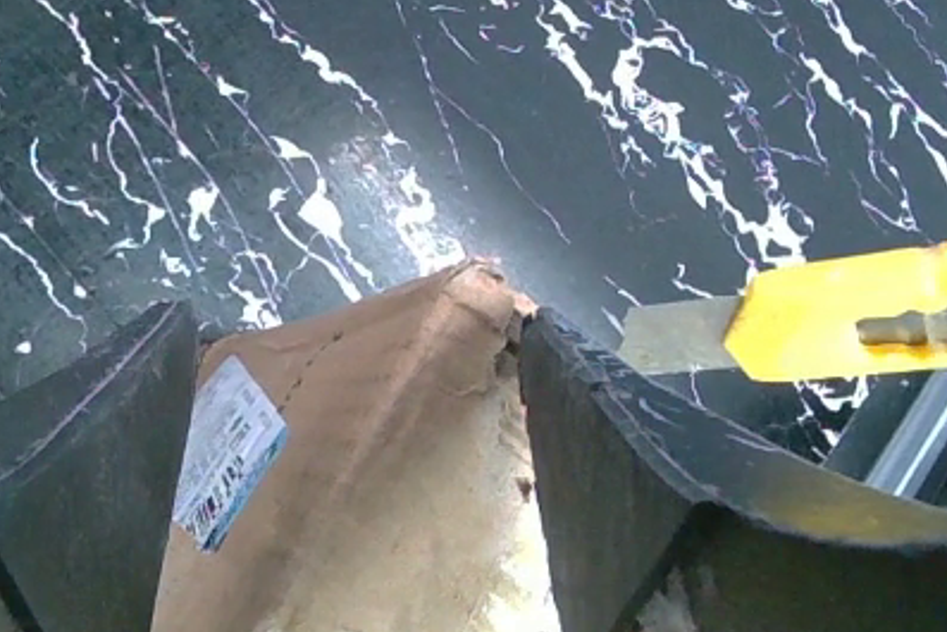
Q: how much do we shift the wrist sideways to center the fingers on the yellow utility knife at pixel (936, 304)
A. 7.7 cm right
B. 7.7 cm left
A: A
